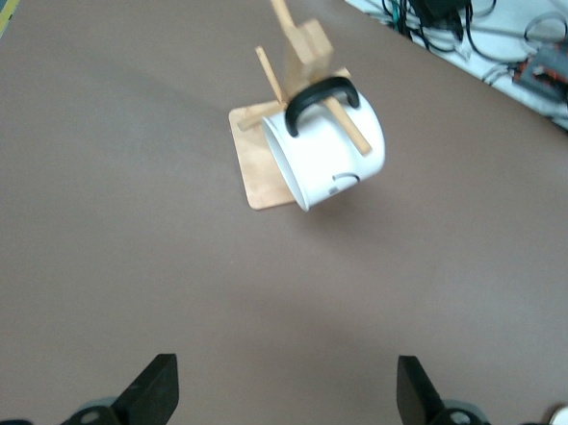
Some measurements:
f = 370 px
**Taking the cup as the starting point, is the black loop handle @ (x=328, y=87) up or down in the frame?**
up

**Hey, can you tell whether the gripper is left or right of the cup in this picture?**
left

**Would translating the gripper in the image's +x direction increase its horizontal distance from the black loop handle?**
no

